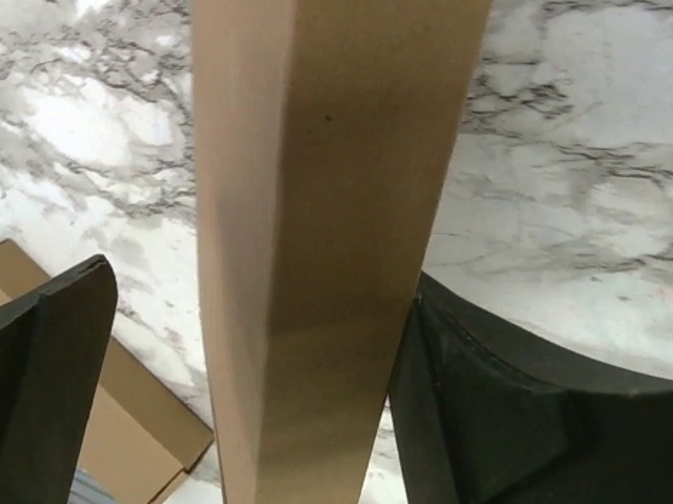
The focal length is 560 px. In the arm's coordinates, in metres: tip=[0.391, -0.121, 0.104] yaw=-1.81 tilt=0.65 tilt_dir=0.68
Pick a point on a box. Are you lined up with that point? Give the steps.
Box: pixel (145, 439)
Spot straight below the gripper: (366, 151)
Offset right in the picture ~ -0.124 m
Offset up in the picture ~ -0.223 m
Picture right, in the arm's axes = (cos(yaw), sin(yaw)) = (cos(-1.81), sin(-1.81)) = (-0.237, -0.972)
Picture up, in the arm's axes = (-sin(yaw), cos(yaw)) = (0.972, -0.237)
Move = offset right * picture right + offset up * picture up = -0.124 * (-0.237, -0.972) + (-0.223) * (0.972, -0.237) = (-0.187, 0.173) m
New position = tip + move = (0.391, -0.121) + (-0.187, 0.173) = (0.204, 0.052) m
Distance to move = sqrt((-0.187)**2 + 0.173**2) = 0.255 m
Lined up (within 0.02 m)? 0.255 >= 0.02, so no
